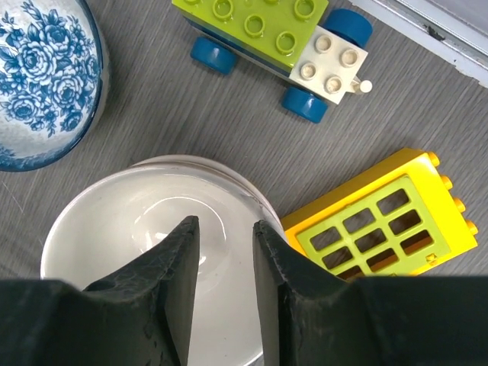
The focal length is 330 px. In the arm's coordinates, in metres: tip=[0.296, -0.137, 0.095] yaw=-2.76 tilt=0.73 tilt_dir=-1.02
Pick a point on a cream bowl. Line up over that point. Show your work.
Cream bowl: at (142, 221)
Going straight down, the gripper lands at: (235, 209)
Offset right in the image ~ -0.054 m
Offset up in the image ~ -0.008 m
Image right, in the arm's axes = (cos(yaw), sin(yaw)) = (cos(-2.76), sin(-2.76)) = (-0.928, -0.372)
Image up, in the arm's axes = (-sin(yaw), cos(yaw)) = (0.372, -0.928)
Move = offset right * image right + offset up * image up = -0.054 * (-0.928, -0.372) + (-0.008) * (0.372, -0.928) = (0.047, 0.028) m
Target = tip + move = (0.296, -0.137) + (0.047, 0.028) = (0.343, -0.109) m
Distance to move = sqrt(0.047**2 + 0.028**2) = 0.055 m
Lined up to begin with (within 0.02 m)? 0.055 >= 0.02, so no
